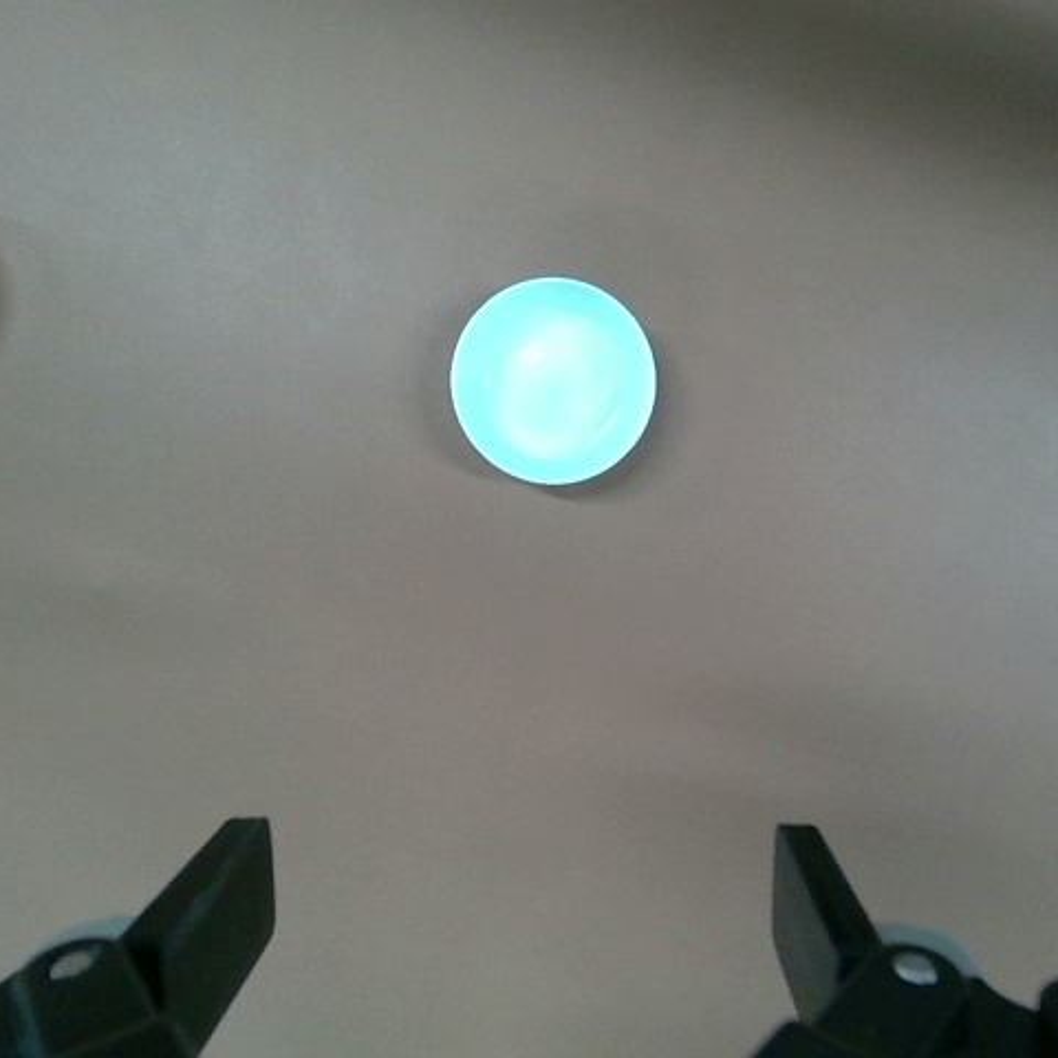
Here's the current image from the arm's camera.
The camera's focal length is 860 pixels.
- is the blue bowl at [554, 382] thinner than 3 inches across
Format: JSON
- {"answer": false}
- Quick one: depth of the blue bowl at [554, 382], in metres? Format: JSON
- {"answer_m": 0.532}
